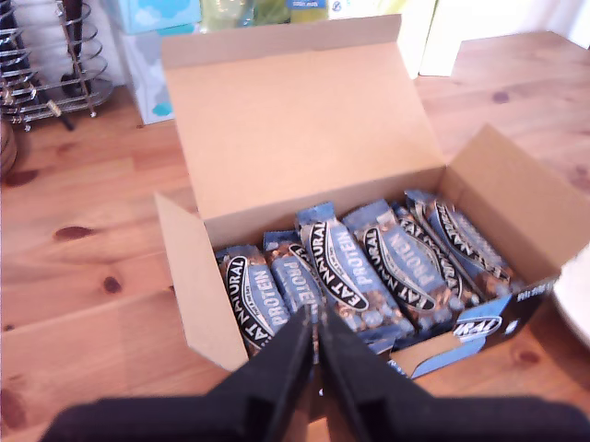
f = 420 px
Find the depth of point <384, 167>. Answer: approx. 37.7 cm
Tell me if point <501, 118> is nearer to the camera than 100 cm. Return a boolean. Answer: true
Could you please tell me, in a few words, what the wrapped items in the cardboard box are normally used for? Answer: Eating as a snack
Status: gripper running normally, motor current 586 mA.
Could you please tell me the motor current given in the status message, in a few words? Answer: 586 mA
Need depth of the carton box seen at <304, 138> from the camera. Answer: approx. 37.2 cm
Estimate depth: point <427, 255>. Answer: approx. 35.1 cm
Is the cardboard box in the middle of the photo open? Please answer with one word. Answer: Yes
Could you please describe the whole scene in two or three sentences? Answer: An open cardboard box holding Eat Natural protein bars in blue wrappers sits on a wooden surface with visible knots. Behind it are a metal wire rack on the left and some light-coloured packaging, and part of a white round object shows at the right edge. Dark gripper fingers reach in from the bottom of the view.
